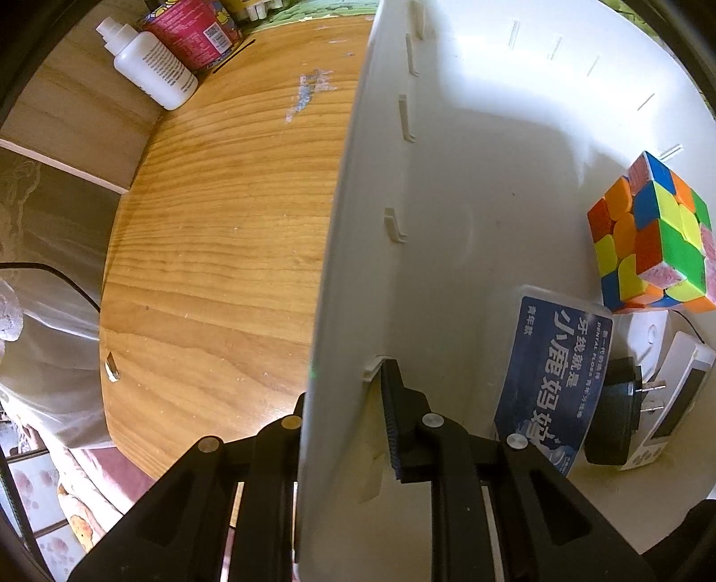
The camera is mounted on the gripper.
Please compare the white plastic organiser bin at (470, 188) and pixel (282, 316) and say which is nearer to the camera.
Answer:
The white plastic organiser bin at (470, 188).
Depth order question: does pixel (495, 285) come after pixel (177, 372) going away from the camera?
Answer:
No.
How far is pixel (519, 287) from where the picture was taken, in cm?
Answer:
14.1 cm.
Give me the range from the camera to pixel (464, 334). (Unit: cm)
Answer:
15.1 cm.
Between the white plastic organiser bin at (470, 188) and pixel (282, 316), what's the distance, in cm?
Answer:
15.9 cm.
